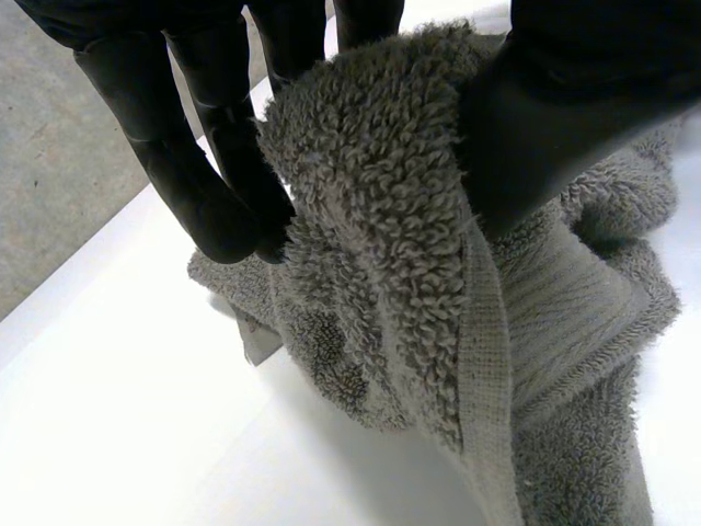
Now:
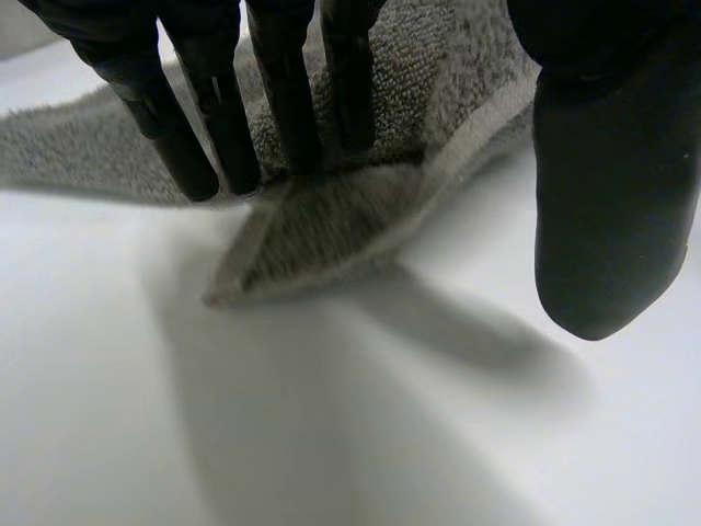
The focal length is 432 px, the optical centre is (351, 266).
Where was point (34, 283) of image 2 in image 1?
[202, 450]
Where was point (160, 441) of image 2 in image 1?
out of view
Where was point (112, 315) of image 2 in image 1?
[280, 464]
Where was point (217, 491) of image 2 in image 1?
out of view
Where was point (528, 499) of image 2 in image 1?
out of view
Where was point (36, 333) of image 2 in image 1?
[223, 499]
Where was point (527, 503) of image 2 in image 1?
out of view
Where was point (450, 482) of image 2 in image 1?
out of view
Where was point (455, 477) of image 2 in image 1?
out of view
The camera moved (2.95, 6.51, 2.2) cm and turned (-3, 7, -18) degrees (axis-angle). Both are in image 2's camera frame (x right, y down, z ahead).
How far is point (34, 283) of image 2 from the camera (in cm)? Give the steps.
Match in image 1: (202, 450)
Lens distortion: small
With the camera's turn undone = (202, 450) rotated by (3, -7, 18) degrees = (95, 369)
Shift in y = 369 - 283 = 86 px
Pixels from centre = 369 - 266 = 103 px
Depth = (focal length × move down - pixels from centre × move ahead) / shift = (432 × 6.51 - 103 × 2.2) / 86 = (2812.32 - 226.6) / 86 = 2585.72 / 86 = 30.1 cm
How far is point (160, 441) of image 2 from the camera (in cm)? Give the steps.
Match in image 1: out of view, so can't triangulate
Depth ≈ 22.5 cm
